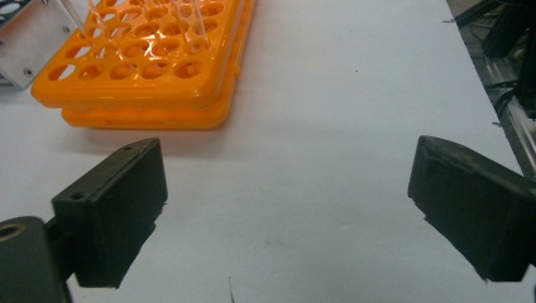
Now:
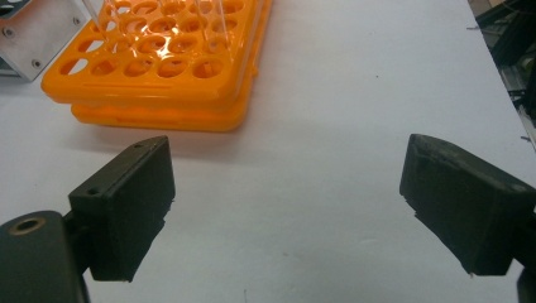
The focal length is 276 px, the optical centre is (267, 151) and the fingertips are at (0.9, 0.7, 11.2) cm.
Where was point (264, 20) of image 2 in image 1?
[247, 21]
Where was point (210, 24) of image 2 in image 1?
[191, 27]
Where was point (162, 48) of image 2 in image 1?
[147, 52]
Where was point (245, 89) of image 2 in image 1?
[228, 87]
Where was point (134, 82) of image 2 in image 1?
[120, 85]
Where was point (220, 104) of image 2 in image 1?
[201, 102]
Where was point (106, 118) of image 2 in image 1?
[96, 120]
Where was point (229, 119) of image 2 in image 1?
[211, 116]
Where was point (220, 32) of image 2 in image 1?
[201, 34]
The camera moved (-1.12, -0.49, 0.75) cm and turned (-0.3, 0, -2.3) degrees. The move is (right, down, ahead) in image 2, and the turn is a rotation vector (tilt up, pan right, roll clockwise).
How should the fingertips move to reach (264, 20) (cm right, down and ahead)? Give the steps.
Match in image 1: (247, 21)
Lens distortion: small
With the camera's turn undone = (247, 21) rotated by (0.3, 0, 2.3) degrees = (252, 19)
Disparity in x = 252 - 264 = -12 px
Pixels from centre = 252 - 267 = -15 px
Depth = (focal length * move right - pixels from centre * move ahead) / disparity = (276 * (-1.12) - (-15) * 0.75) / (-12) = (-309.12 - (-11.25)) / (-12) = -297.87 / (-12) = 24.8 cm
Right of the camera = (x - centre x) * depth / focal length = (264 - 267) * 24.8 / 276 = -0.3 cm
Down from the camera = (y - centre y) * depth / focal length = (20 - 151) * 24.8 / 276 = -11.8 cm
Offset = (right, down, depth) - fingertips = (-0.3, -11.8, 24.8) - (0.9, 0.7, 11.2) = (-1.2, -12.5, 13.6) cm
Between the fingers? no
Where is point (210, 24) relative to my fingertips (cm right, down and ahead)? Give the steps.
Match in image 1: (191, 27)
Lens distortion: small
With the camera's turn undone = (191, 27) rotated by (0.3, 0, 2.3) degrees = (196, 22)
Disparity in x = 196 - 210 = -14 px
Pixels from centre = 196 - 267 = -71 px
Depth = (focal length * move right - pixels from centre * move ahead) / disparity = (276 * (-1.12) - (-71) * 0.75) / (-14) = (-309.12 - (-53.25)) / (-14) = -255.87 / (-14) = 18.3 cm
Right of the camera = (x - centre x) * depth / focal length = (210 - 267) * 18.3 / 276 = -3.8 cm
Down from the camera = (y - centre y) * depth / focal length = (24 - 151) * 18.3 / 276 = -8.4 cm
Offset = (right, down, depth) - fingertips = (-3.8, -8.4, 18.3) - (0.9, 0.7, 11.2) = (-4.7, -9.1, 7.1) cm
Between the fingers? no
